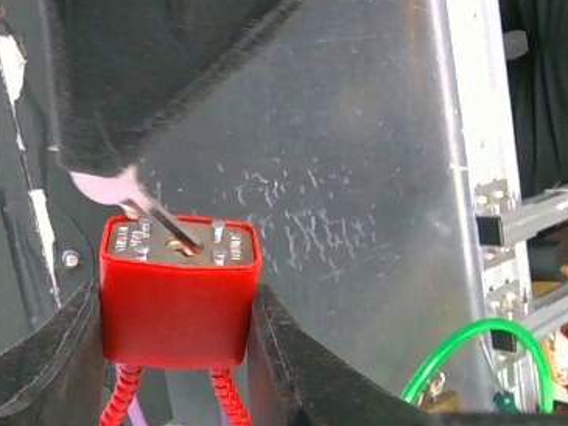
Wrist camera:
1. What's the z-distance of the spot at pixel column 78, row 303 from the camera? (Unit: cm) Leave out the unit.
12.2
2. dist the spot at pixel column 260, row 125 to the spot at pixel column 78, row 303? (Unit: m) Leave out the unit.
0.372
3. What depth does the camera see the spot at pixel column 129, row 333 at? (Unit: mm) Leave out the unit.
127
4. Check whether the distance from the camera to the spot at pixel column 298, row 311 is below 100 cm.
Yes
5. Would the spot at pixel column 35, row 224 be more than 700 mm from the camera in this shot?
No
